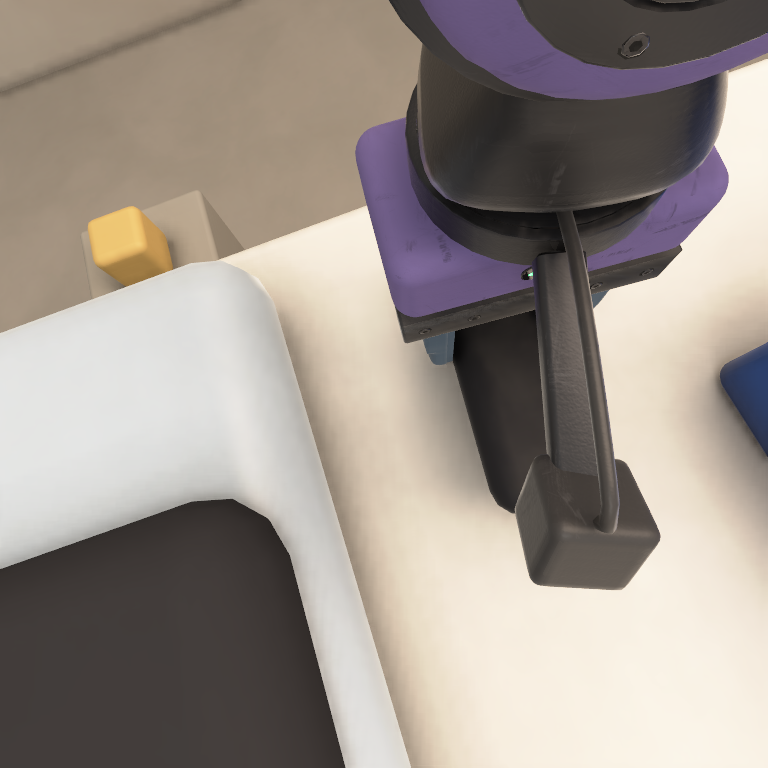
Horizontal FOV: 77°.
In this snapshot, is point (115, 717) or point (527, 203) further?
point (115, 717)

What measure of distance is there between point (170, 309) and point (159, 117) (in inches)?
58.12

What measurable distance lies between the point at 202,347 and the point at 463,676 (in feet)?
0.697

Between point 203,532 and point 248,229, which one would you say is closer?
point 203,532

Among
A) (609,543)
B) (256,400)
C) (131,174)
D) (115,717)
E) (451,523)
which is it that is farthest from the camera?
(131,174)

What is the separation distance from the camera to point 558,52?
63mm

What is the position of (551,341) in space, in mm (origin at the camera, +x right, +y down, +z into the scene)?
(40, -10, 114)

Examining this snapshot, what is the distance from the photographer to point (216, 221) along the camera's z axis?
0.922 meters

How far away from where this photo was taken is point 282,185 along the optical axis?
4.242 feet

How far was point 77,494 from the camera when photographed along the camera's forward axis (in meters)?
0.223

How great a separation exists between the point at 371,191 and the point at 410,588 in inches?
8.17

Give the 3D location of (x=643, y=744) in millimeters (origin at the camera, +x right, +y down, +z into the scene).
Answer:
(125, 173, 232)

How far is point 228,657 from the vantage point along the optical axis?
162 mm

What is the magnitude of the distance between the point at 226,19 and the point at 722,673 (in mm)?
1866

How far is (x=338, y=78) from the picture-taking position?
4.465ft

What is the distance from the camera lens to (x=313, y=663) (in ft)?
0.605

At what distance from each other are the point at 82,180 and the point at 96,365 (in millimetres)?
1460

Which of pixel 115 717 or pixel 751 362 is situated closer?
pixel 115 717

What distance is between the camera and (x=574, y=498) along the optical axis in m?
0.108

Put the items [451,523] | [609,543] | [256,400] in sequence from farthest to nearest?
[451,523]
[256,400]
[609,543]

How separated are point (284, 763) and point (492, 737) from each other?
130 mm

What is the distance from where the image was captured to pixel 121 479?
0.222 m

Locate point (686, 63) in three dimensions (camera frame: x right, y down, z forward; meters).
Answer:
(0.040, -0.043, 0.064)
